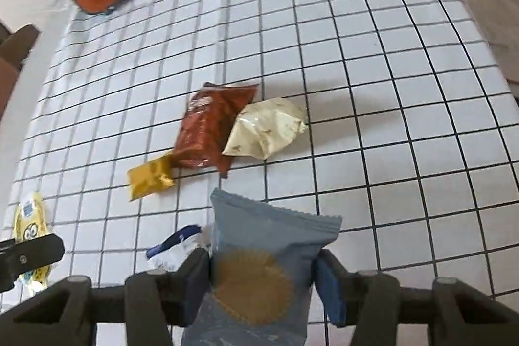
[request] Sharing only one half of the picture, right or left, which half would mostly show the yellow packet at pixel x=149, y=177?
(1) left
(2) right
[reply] 1
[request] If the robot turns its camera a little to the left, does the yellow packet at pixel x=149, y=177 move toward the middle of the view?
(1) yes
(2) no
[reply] 1
